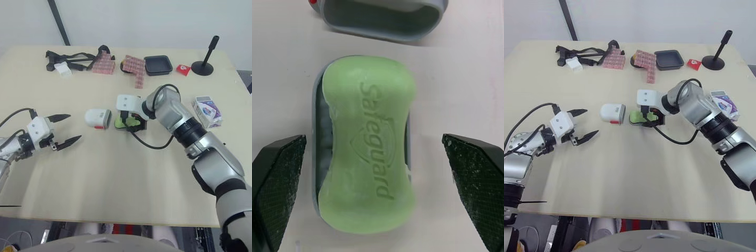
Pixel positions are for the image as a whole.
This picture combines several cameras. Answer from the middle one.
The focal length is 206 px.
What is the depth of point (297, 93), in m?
0.116
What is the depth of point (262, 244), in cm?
6.1
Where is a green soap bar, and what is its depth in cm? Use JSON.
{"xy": [367, 157], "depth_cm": 9.1}
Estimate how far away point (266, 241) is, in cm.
6.2
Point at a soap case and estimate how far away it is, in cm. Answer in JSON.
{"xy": [314, 157], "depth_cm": 10.8}
